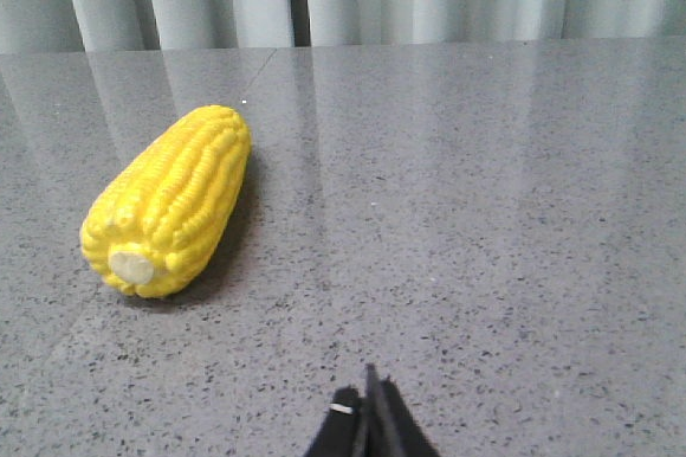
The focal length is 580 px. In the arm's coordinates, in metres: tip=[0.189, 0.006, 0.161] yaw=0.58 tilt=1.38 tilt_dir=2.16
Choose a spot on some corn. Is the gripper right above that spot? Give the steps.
Corn: at (173, 195)
Going straight down, the gripper lands: below the picture
Offset right in the picture ≈ -0.079 m
Offset up in the picture ≈ 0.137 m
Picture right, in the arm's axes = (cos(yaw), sin(yaw)) = (cos(0.58), sin(0.58)) = (0.836, 0.548)
Picture up, in the arm's axes = (-sin(yaw), cos(yaw)) = (-0.548, 0.836)
Move = offset right · picture right + offset up · picture up = -0.079 · (0.836, 0.548) + 0.137 · (-0.548, 0.836) = (-0.141, 0.071) m
New position = tip + move = (0.189, 0.006) + (-0.141, 0.071) = (0.048, 0.077) m
Length of the move = √((-0.141)² + 0.071²) = 0.158 m
Lined up (within 0.02 m)? 0.158 ≥ 0.02, so no
